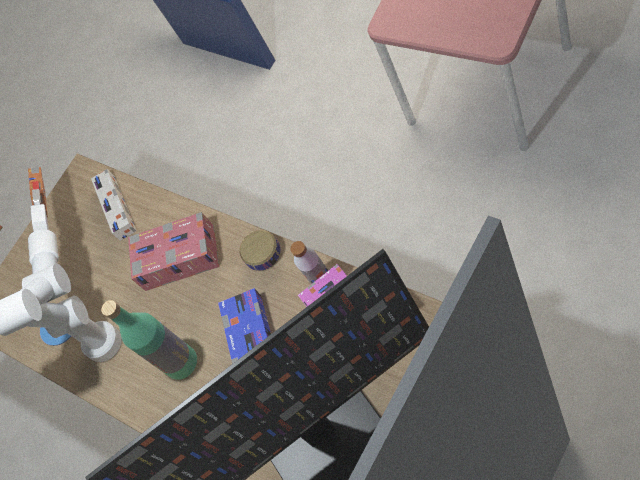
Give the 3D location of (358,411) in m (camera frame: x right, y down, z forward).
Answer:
(0.074, 0.328, 1.756)

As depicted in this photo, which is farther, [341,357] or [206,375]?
[206,375]

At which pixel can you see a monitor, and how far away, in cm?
[288, 393], 152.4 cm

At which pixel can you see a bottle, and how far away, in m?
[153, 341], 1.773 m

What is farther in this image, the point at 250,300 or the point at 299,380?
the point at 250,300

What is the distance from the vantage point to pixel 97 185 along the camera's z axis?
7.177 feet

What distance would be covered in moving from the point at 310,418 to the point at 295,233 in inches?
51.99

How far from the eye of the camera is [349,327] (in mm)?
1483

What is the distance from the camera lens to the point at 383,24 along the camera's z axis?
8.452ft

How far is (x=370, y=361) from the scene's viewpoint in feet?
5.28

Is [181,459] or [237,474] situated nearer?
[181,459]

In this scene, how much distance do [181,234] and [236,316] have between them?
238mm

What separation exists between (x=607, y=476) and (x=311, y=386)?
1095mm

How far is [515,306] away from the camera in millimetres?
1546

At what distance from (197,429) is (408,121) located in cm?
170.9

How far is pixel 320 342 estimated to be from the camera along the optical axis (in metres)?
1.47

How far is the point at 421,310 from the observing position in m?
1.82

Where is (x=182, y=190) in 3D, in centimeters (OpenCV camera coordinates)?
(-46.8, -16.9, 313.3)

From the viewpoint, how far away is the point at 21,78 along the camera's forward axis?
3.65 meters
